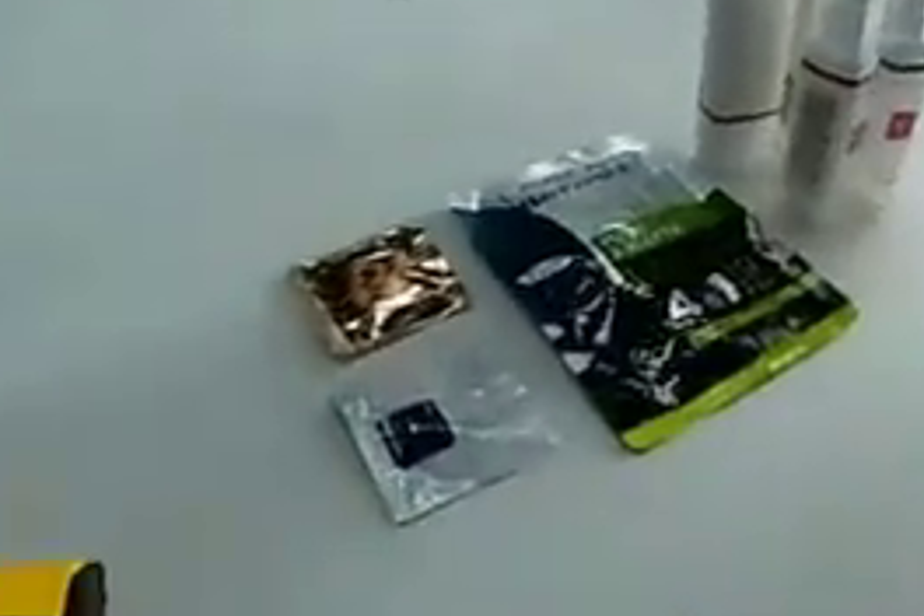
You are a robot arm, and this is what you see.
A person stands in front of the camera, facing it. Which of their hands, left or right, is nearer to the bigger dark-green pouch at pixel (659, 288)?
left
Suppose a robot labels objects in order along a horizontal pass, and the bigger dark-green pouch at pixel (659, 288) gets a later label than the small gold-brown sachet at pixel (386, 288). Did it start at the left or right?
left
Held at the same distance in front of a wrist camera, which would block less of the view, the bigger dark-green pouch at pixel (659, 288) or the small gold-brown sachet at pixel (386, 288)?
the small gold-brown sachet
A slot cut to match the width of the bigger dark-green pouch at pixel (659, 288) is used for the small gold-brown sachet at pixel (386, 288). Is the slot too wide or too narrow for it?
too wide
